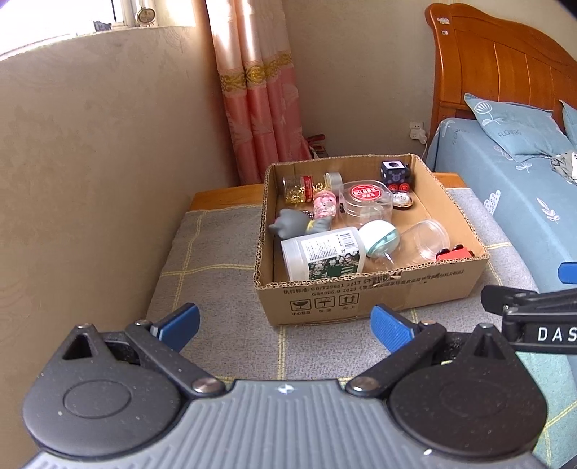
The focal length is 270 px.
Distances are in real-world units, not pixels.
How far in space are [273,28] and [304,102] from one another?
0.570 m

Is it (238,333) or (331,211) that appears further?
(331,211)

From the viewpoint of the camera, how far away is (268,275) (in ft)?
0.951

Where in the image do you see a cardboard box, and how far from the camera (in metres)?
[371, 296], 0.258 metres

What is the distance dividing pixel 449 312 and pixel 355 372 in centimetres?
13.8

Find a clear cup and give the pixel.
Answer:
(427, 240)

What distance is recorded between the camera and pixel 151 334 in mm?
84

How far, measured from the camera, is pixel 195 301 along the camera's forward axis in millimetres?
329

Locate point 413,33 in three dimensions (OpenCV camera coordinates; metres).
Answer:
(0.638, -1.036, 0.914)

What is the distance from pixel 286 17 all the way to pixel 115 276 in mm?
1290

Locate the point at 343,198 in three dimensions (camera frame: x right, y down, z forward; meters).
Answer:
(0.080, -0.061, 0.364)

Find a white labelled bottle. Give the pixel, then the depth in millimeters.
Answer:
[323,258], 265 millimeters

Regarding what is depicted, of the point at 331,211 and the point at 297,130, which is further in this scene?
the point at 297,130

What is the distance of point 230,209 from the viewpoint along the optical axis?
46.2 cm

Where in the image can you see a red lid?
(366, 197)

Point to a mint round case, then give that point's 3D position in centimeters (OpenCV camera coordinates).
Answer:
[379,238], at (11.6, -0.5, 32.0)

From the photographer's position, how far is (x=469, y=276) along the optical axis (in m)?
0.246

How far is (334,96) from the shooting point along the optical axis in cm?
121.5

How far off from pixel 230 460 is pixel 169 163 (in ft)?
1.599

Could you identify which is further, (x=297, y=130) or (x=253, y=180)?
(x=297, y=130)

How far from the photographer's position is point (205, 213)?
46.8cm

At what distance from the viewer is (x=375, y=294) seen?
25.5cm

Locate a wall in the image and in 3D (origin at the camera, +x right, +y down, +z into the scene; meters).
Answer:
(108, 162), at (-0.226, -0.102, 0.280)
